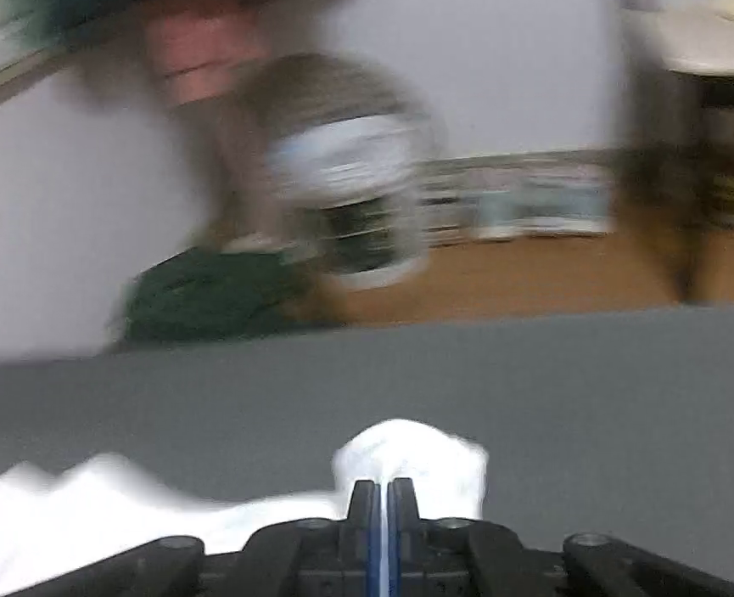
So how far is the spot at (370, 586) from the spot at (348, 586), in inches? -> Around 0.2 inches.
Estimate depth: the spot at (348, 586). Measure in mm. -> Depth: 91 millimetres.
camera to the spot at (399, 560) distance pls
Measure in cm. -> It's about 9.4 centimetres away.
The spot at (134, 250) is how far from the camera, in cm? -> Around 130.5 centimetres.
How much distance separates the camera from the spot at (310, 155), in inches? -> 51.6 inches or so.
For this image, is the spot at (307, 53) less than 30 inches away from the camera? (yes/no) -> no
